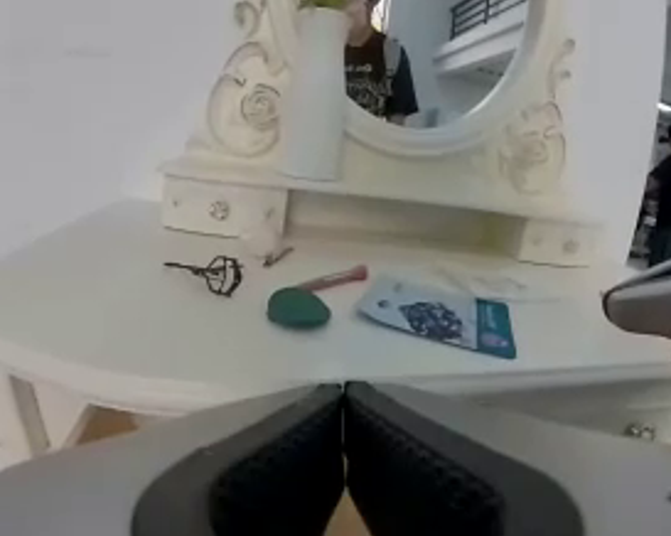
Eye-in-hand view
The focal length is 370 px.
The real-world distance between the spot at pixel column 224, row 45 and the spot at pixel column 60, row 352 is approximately 0.504 m.
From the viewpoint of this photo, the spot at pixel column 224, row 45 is 0.510 m away.
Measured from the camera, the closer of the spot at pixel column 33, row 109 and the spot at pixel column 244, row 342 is the spot at pixel column 244, row 342.
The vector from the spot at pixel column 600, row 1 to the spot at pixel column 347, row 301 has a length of 0.800 m.
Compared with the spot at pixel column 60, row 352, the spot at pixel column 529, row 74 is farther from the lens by 0.346 m.
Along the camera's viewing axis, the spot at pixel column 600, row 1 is 0.538 m out.
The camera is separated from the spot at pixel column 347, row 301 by 0.367 m.
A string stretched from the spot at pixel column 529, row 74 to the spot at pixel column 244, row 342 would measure 0.654 m.
